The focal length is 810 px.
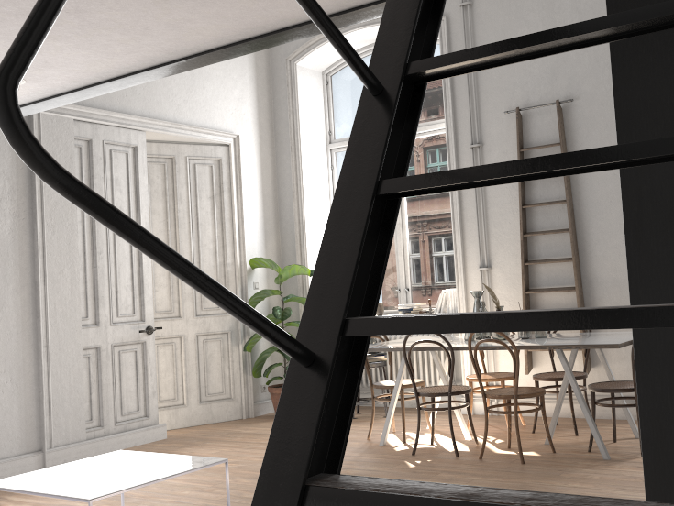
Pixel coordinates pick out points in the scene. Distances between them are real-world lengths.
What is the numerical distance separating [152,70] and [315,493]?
3.60m

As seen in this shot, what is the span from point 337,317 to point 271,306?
7673 millimetres

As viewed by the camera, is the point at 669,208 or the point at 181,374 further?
the point at 181,374

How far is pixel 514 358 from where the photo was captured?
17.8ft

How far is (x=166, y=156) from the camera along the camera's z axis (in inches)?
321

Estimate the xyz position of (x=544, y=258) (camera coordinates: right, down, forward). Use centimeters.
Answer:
(186, 5, 719)

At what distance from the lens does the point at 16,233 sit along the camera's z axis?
649 cm

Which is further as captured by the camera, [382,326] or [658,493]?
[658,493]

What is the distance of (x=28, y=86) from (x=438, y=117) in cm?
474

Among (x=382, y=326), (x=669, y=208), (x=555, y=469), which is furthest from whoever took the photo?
(x=555, y=469)

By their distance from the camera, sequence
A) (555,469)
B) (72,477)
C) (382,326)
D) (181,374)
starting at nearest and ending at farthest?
(382,326) < (72,477) < (555,469) < (181,374)

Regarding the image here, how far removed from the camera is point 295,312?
8.88 m

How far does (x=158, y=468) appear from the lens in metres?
4.18

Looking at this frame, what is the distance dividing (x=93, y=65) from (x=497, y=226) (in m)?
4.28

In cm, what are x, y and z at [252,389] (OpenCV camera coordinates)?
(-86, 139, 841)

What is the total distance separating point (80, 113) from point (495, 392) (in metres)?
4.17

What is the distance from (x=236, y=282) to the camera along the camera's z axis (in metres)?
8.42

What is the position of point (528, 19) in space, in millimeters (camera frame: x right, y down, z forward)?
(1743, -2125, 7275)

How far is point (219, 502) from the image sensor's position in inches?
197

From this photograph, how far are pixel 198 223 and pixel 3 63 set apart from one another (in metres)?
7.51

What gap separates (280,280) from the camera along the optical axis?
839cm

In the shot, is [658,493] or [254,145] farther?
[254,145]

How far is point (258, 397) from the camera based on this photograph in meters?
8.55
